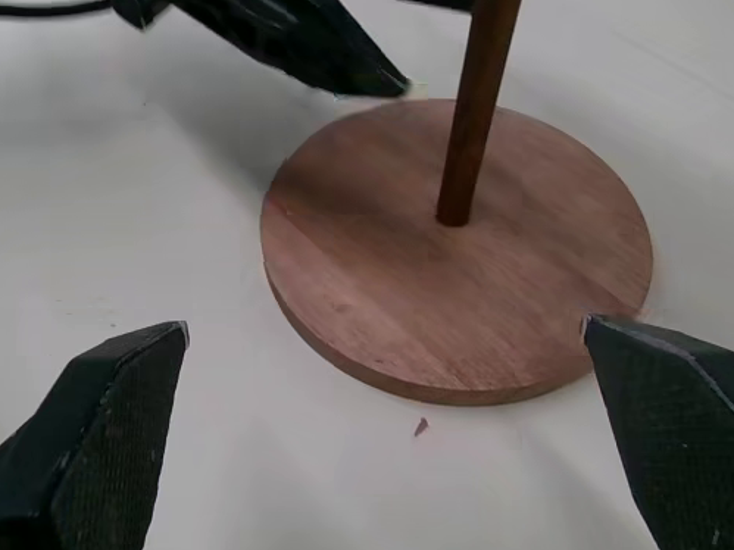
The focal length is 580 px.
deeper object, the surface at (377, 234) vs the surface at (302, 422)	the surface at (377, 234)
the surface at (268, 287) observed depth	21 cm
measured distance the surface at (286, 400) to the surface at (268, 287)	5 cm
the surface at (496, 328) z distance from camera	19 cm
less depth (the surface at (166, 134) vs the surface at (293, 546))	the surface at (293, 546)
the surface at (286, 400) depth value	18 cm
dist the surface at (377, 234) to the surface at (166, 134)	12 cm
